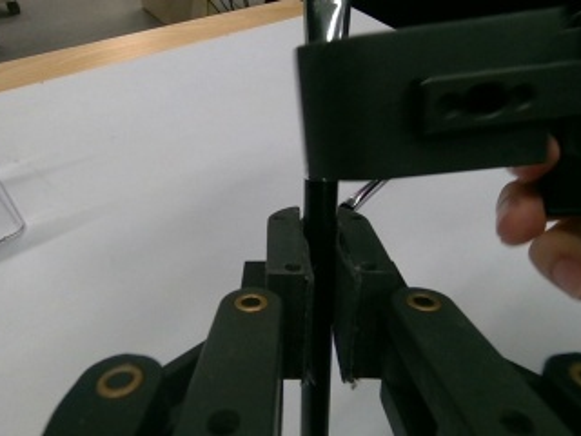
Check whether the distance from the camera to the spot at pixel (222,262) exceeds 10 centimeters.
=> Yes.
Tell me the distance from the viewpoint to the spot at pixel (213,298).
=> 22.2 centimeters.
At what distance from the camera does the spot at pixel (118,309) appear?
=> 21.1 centimeters.
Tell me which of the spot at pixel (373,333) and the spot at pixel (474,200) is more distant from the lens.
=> The spot at pixel (474,200).
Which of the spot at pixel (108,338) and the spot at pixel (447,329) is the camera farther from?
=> The spot at pixel (108,338).
